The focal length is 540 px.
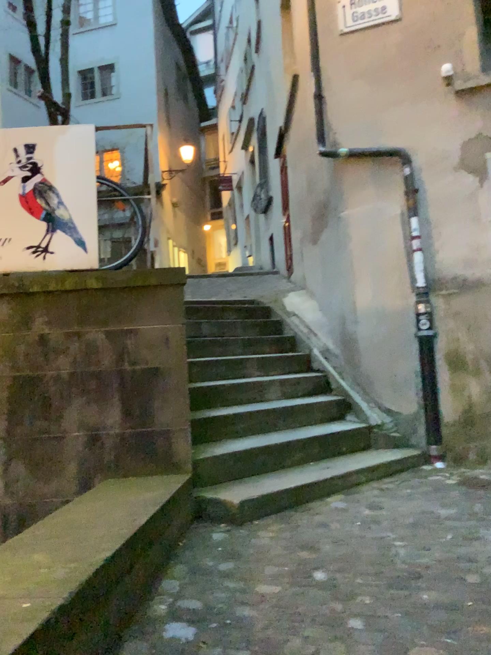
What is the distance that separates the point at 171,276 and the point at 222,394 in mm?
1262

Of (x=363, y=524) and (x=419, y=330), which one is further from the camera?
(x=419, y=330)

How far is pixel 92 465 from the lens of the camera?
3.06 m

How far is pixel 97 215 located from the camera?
3320 millimetres

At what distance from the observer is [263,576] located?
228 centimetres

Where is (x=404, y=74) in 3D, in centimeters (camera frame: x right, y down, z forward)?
(130, -200, 437)

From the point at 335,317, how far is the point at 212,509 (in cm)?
246

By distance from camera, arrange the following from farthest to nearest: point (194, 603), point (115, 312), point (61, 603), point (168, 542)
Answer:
1. point (115, 312)
2. point (168, 542)
3. point (194, 603)
4. point (61, 603)

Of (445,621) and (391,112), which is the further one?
(391,112)

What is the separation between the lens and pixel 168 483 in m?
2.74

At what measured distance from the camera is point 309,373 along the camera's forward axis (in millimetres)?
4668

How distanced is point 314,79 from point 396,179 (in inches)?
47.8

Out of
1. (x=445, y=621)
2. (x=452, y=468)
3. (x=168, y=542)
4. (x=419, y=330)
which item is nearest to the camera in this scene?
(x=445, y=621)

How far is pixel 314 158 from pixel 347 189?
0.53 meters

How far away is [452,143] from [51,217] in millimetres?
3065

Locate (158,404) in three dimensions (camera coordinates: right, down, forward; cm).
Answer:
(-49, 48, 309)

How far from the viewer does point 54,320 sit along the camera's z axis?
3127 mm

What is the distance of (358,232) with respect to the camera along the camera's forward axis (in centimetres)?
448

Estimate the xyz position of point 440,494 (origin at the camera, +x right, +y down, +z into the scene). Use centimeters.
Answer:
(115, 102, 316)

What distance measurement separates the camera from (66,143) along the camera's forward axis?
3287mm

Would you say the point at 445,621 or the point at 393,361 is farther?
the point at 393,361

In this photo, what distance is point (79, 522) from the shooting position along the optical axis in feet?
7.25

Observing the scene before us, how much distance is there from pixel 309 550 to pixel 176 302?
1512 mm
